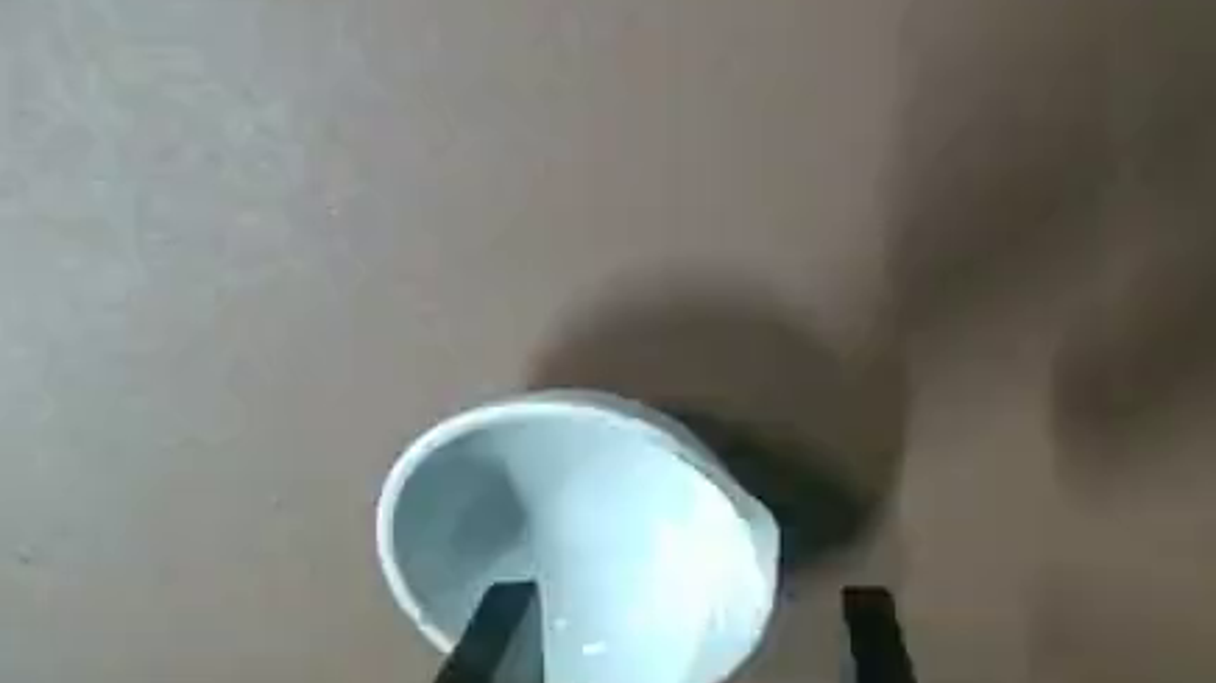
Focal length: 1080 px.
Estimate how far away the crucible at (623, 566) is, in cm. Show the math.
True size ≈ 6.3 cm
Edge pixels: (399, 457), (762, 635)
Size in the image = √((762 − 399)² + (635 − 457)²) = 404 px
Distance = focal length × true size / size in the image = 1080 × 6.3 / 404 = 16.8 cm
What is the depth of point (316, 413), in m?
0.19
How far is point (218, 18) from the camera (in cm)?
15.9
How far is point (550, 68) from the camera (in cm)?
15.6
